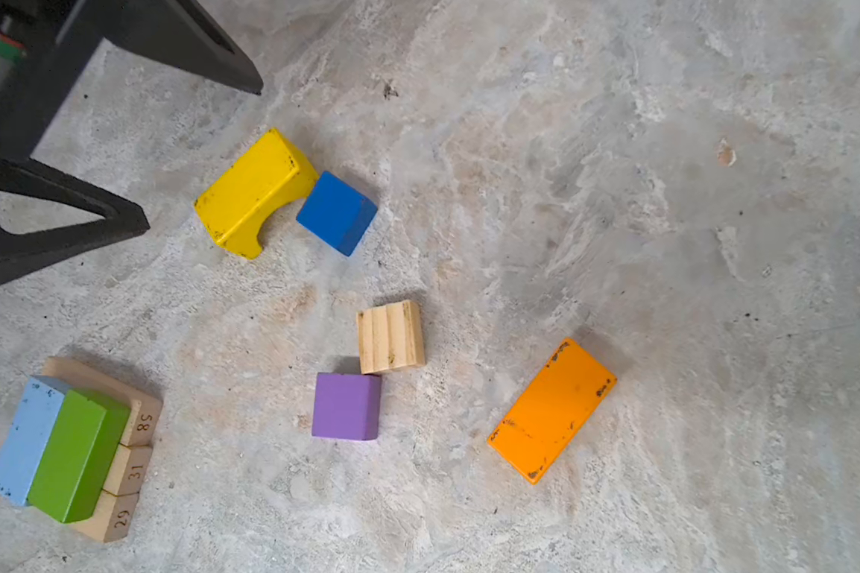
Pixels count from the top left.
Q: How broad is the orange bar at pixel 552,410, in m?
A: Approx. 0.028 m.
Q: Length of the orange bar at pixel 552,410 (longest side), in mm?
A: Approx. 58 mm.
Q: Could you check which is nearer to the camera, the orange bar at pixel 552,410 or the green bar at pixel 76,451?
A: The orange bar.
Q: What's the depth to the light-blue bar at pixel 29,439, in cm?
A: Approx. 27.0 cm.
